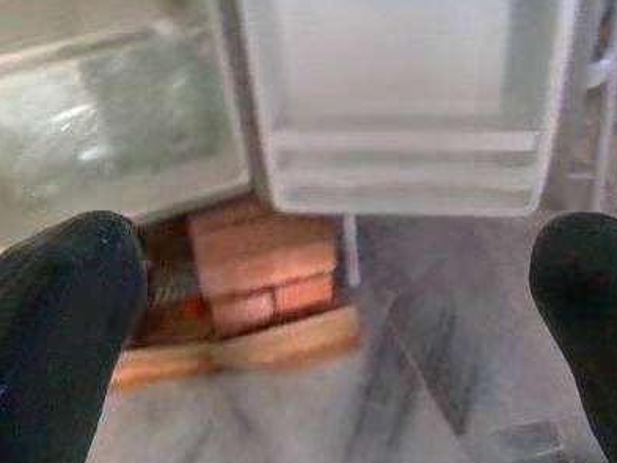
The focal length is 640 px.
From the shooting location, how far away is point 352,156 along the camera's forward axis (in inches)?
32.98

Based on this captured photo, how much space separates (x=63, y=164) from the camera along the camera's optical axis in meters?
0.981

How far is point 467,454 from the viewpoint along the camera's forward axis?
899 millimetres

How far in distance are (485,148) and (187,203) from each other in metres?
0.463

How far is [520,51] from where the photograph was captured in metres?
0.746

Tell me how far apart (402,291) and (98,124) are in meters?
0.577

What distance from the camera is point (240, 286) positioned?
3.194 ft

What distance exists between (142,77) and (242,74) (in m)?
0.180

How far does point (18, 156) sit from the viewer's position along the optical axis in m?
0.946

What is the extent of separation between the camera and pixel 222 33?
2.703ft

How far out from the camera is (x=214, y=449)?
94.4 cm

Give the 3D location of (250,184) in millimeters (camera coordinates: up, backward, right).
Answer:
(75, -1015, -93)

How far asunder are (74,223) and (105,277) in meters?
0.010

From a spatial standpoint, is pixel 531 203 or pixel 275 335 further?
pixel 275 335

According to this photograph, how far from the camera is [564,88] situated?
695 millimetres

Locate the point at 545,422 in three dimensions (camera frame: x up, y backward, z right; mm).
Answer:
(-273, -921, 337)

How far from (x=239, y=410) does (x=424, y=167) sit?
18.46 inches

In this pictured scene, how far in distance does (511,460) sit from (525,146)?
0.435m

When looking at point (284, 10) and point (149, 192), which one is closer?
point (284, 10)

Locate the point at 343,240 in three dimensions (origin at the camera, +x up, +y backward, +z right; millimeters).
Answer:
(-16, -1089, 58)

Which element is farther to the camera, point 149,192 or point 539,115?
point 149,192
